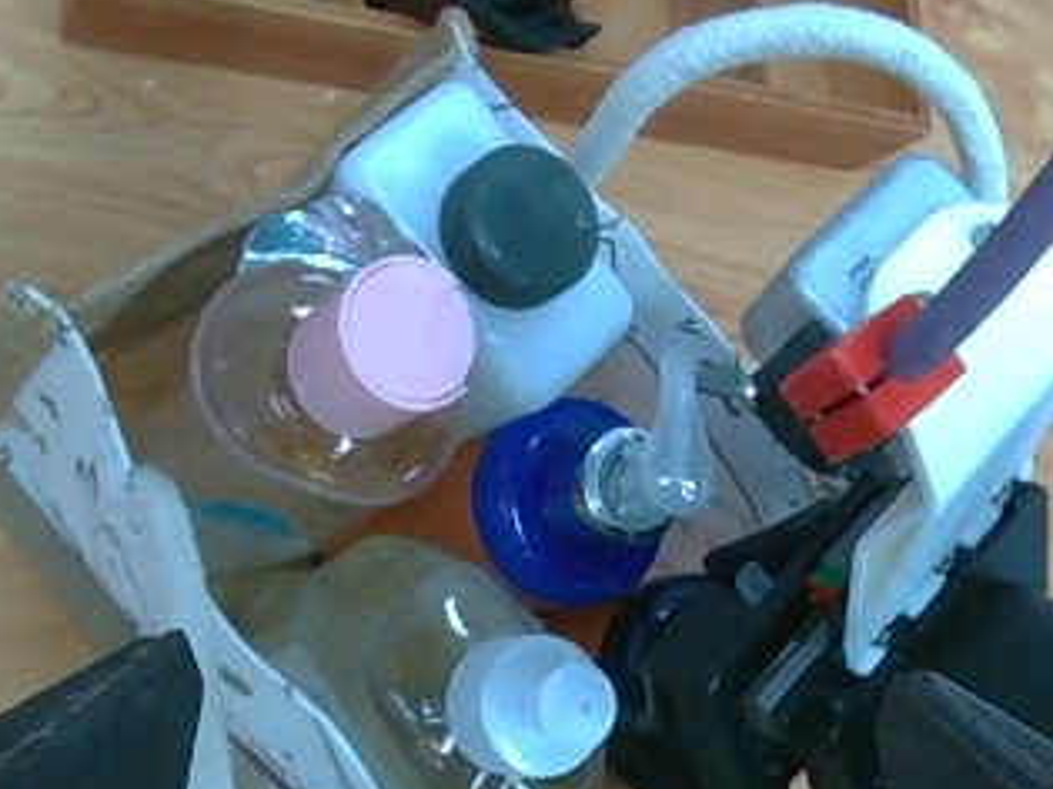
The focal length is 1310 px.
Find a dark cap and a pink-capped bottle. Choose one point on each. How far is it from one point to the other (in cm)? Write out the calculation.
Dark cap: pixel (516, 208), depth ≈ 29.2 cm
Pink-capped bottle: pixel (309, 422), depth ≈ 27.1 cm
Gap across the image ≈ 6.5 cm
Depth gap = 29.2 − 27.1 = 2.1 cm
Total distance = √(gap across the image² + depth gap²) = √(6.5² + 2.1²) = 6.8 cm
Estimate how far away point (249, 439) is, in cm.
27.3
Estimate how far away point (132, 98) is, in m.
0.437
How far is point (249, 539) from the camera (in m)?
0.319
